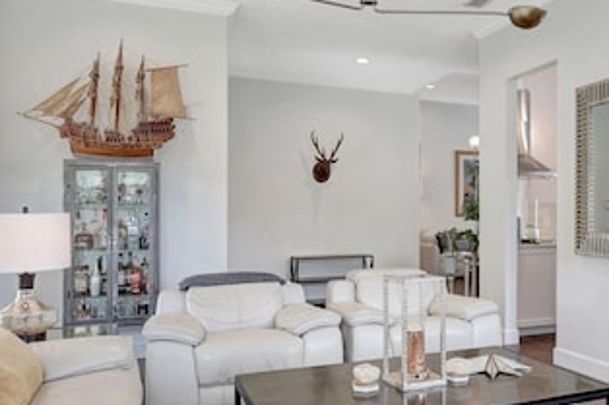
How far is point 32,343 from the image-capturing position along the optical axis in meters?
3.14

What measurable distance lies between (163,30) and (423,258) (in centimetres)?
509

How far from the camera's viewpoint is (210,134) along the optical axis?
5311 mm

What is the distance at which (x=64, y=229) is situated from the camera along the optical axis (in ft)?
11.0

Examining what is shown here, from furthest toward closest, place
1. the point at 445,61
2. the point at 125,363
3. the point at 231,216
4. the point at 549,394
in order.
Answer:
the point at 231,216 → the point at 445,61 → the point at 125,363 → the point at 549,394

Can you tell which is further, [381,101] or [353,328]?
[381,101]

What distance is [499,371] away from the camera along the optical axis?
2.53 metres

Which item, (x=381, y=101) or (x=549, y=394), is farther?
(x=381, y=101)

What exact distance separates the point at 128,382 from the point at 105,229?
2490 millimetres

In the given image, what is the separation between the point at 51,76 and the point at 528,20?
3694 millimetres

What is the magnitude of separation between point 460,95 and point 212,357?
20.8 ft

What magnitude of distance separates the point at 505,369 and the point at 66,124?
3736mm

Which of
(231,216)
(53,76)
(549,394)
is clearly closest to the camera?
(549,394)

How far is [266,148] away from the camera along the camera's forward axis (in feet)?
26.0

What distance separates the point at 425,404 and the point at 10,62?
165 inches

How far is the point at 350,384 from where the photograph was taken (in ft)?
8.19

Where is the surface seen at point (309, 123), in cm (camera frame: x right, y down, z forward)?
(11, -103, 808)

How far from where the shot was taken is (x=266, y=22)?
5.67m

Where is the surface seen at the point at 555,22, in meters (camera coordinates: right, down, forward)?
(1.94, -1.40, 4.45)

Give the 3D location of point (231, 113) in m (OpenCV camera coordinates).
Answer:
(-0.84, -1.10, 7.89)

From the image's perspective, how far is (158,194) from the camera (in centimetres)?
515

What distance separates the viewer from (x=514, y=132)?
521 centimetres

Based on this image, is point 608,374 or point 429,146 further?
point 429,146
